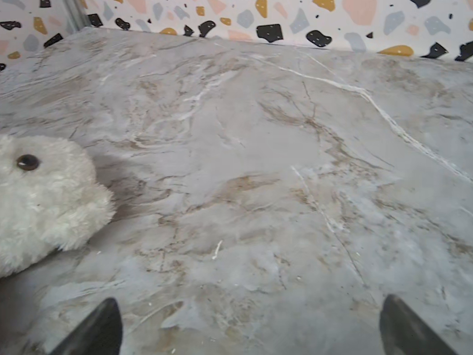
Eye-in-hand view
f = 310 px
Along the approach vector, what's the offset from the TCP to the dark eye at (28,163)? Measure in m.
Roughly 0.160 metres.

Along the approach direction, how far must the gripper still advance to reach the teddy bear at (13,201)? Measure in m.
Roughly 0.137 metres.

For the next grasp on the dark eye at (28,163), shift left or shift right?
Left.

